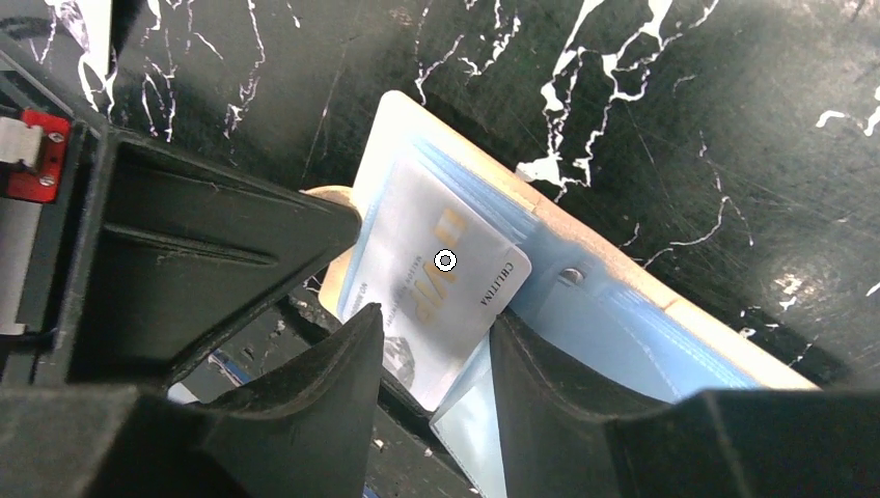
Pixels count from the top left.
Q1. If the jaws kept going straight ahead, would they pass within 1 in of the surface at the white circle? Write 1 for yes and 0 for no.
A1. 1

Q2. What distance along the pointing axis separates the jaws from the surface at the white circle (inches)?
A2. 0.4

